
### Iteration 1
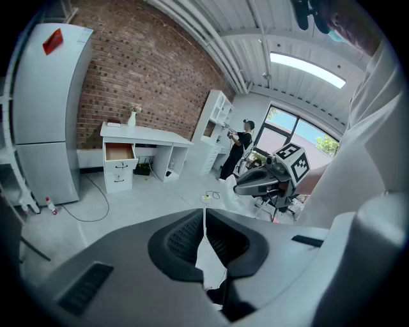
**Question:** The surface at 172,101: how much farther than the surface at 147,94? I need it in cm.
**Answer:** 44 centimeters

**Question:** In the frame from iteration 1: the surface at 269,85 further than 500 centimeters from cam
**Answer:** no


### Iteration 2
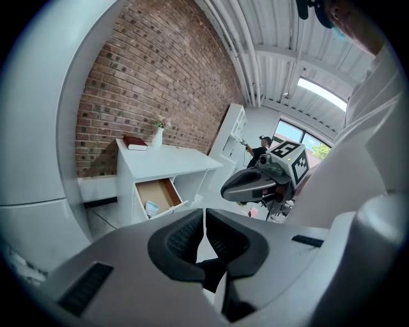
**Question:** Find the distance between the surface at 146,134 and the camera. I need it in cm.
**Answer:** 102 centimeters

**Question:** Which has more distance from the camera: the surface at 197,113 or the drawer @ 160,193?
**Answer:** the surface at 197,113

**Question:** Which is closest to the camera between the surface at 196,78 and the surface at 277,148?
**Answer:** the surface at 277,148

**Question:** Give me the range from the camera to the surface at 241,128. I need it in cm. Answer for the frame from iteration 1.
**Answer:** 332 centimeters

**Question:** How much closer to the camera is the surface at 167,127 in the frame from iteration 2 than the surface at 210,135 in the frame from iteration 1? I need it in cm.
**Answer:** 222 centimeters

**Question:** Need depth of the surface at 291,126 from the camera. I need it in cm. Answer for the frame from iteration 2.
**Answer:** 297 centimeters

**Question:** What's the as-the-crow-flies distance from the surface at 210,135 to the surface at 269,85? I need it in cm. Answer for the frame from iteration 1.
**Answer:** 278 centimeters

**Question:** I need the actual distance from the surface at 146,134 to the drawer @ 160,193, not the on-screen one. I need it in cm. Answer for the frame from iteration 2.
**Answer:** 73 centimeters

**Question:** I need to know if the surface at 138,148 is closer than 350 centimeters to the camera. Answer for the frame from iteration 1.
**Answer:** yes

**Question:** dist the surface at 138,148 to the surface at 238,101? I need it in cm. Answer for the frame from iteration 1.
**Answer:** 369 centimeters

